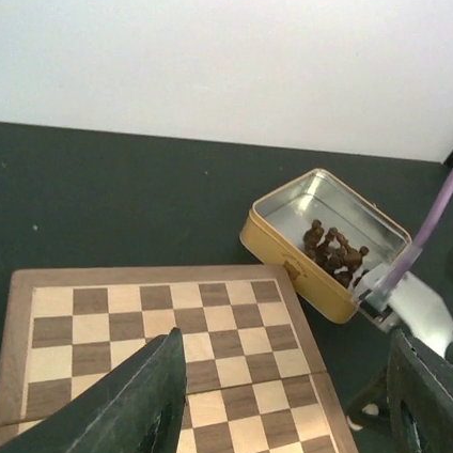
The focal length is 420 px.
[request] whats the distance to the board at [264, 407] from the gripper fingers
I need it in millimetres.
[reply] 321 millimetres
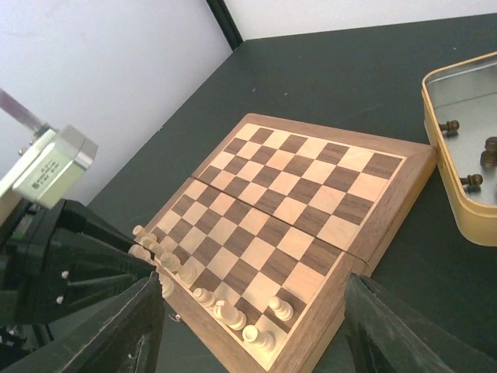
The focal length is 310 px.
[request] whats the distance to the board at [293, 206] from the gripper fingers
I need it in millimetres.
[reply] 247 millimetres
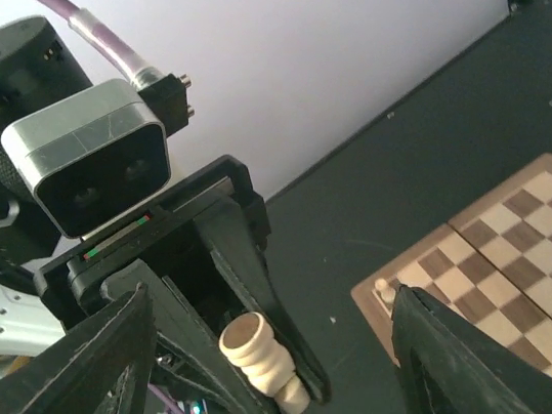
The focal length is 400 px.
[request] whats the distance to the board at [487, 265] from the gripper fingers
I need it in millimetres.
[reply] 409 millimetres
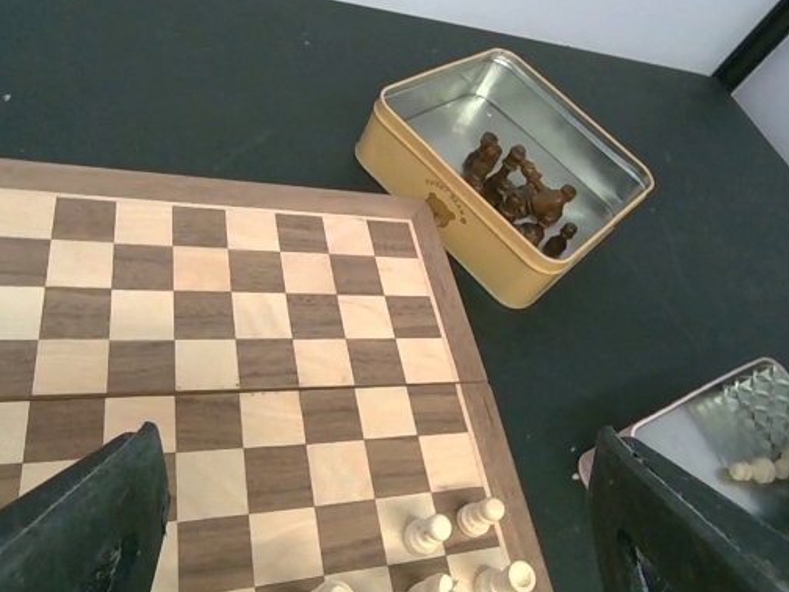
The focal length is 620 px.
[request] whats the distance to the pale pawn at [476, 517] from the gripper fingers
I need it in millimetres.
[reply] 222 millimetres
